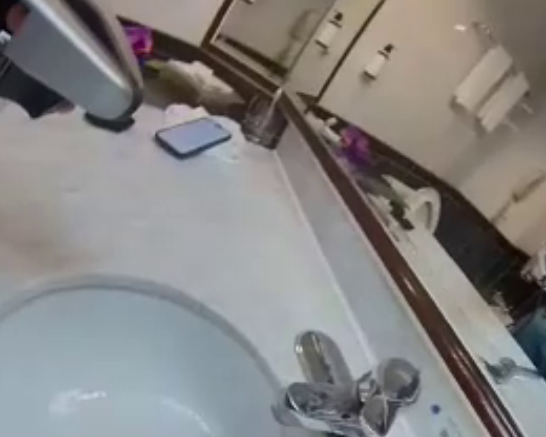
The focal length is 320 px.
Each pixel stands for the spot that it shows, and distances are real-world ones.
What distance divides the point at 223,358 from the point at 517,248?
1.788 metres

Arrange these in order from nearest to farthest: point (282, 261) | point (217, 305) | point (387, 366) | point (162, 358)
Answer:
1. point (387, 366)
2. point (162, 358)
3. point (217, 305)
4. point (282, 261)

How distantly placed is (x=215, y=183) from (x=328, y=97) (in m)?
0.981

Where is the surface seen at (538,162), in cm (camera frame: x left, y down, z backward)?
(-141.9, -39.6, -137.7)

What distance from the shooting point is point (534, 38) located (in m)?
1.245

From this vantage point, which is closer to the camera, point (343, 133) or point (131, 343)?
point (131, 343)

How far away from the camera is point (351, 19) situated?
1245mm

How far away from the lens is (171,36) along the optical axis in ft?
3.660

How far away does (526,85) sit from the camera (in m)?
1.325

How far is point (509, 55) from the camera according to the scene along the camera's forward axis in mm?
1251

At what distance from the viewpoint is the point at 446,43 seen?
1278mm

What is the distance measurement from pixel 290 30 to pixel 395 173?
873mm

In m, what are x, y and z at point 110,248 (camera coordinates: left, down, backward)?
(0.197, 0.030, -0.393)

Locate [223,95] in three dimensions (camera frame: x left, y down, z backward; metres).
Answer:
(0.158, -0.369, -1.008)

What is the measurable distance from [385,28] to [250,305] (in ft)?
4.359

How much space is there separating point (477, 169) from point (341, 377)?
1.863 metres

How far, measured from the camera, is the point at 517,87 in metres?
1.340

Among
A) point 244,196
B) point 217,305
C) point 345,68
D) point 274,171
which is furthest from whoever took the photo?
point 345,68

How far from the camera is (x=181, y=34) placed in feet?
3.732

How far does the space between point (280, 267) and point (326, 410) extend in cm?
29.2

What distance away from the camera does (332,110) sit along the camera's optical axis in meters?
1.456

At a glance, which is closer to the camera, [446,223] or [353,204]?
[353,204]

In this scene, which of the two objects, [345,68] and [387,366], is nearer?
[387,366]
